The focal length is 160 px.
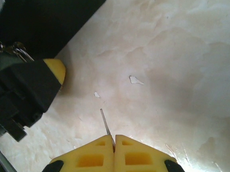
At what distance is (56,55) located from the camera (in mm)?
232

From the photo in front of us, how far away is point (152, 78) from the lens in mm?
134

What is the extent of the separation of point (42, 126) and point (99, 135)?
0.135 m

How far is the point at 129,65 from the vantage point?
0.149 m

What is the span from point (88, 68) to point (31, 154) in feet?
0.717

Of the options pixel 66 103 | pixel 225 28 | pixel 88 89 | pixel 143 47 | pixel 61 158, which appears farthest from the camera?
pixel 66 103

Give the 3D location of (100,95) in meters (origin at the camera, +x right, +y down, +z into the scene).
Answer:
(-0.016, 0.010, 0.174)

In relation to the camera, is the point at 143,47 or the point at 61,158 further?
the point at 143,47

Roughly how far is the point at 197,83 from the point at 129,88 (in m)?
0.059

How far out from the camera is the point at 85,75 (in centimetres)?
19.1

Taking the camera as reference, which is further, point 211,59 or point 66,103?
point 66,103

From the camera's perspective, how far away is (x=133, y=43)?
14.7 cm

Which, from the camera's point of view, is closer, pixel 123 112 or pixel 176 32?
pixel 176 32

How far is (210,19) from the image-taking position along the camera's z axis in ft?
0.352

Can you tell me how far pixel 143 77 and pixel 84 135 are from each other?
0.106m

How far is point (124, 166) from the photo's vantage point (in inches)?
2.39

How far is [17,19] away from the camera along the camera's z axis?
14.0 centimetres

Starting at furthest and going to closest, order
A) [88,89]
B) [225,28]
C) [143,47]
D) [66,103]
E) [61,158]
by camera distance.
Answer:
1. [66,103]
2. [88,89]
3. [143,47]
4. [225,28]
5. [61,158]

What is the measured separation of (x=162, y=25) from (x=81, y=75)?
110 mm

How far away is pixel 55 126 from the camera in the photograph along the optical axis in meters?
0.233

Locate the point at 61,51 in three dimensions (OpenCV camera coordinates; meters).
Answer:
(-0.079, -0.051, 0.226)

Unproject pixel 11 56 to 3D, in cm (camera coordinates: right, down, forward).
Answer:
(-12.5, -3.6, 18.5)
